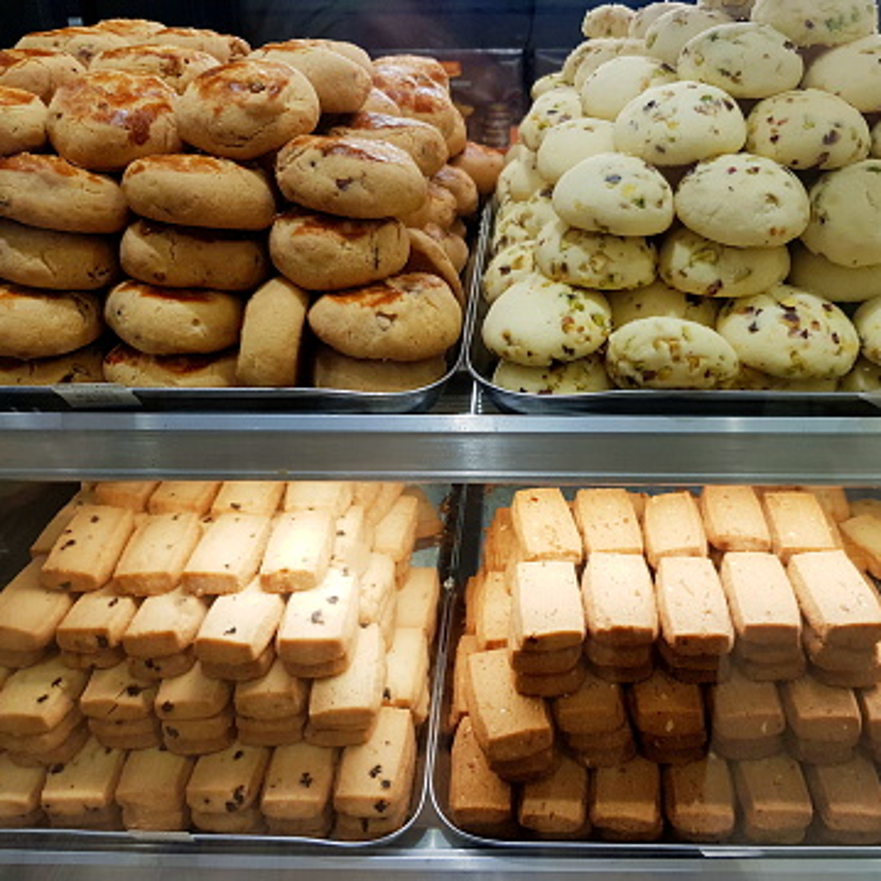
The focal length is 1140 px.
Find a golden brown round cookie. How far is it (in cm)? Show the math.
Pixel: (388, 320)
Edges: (310, 325), (460, 315)
Size in pixels = √((460 − 310)² + (325 − 315)²) = 150 px
Real size ≈ 6.8 cm
Distance from the camera = focal length × real size ÷ size in pixels = 1140 × 6.8 ÷ 150 = 51.7 cm
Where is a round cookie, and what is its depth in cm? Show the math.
Pixel: (200, 192)
Edges: (123, 180), (276, 202)
Size in pixels = √((276 − 123)² + (202 − 180)²) = 155 px
Real size ≈ 6.8 cm
Distance from the camera = focal length × real size ÷ size in pixels = 1140 × 6.8 ÷ 155 = 50.0 cm
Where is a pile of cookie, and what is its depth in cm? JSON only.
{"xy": [685, 678], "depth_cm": 62.6}
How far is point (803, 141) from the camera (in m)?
0.53
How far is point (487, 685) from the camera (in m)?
0.63
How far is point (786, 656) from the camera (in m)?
0.61
